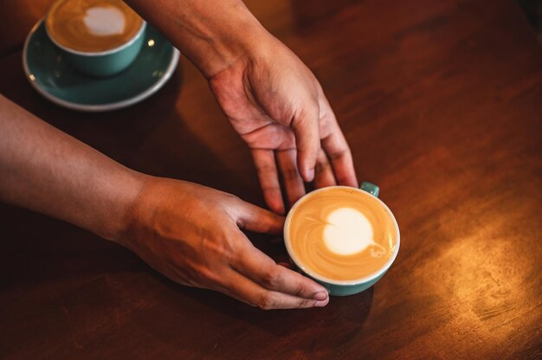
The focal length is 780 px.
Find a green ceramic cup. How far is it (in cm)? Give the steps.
Pixel: (341, 284)
Edges: (312, 279), (392, 214)
Span in pixels = √((392 − 312)² + (279 − 214)²) = 103 px
True span ≈ 8.3 cm
Depth = focal length × true span / span in pixels = 780 × 8.3 / 103 = 62.9 cm
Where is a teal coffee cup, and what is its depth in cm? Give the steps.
Pixel: (338, 261)
Edges: (284, 231), (398, 246)
Span in pixels = √((398 − 284)² + (246 − 231)²) = 115 px
True span ≈ 9.7 cm
Depth = focal length × true span / span in pixels = 780 × 9.7 / 115 = 65.8 cm
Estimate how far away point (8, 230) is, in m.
0.704
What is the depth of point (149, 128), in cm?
77.9
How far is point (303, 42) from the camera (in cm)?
85.6
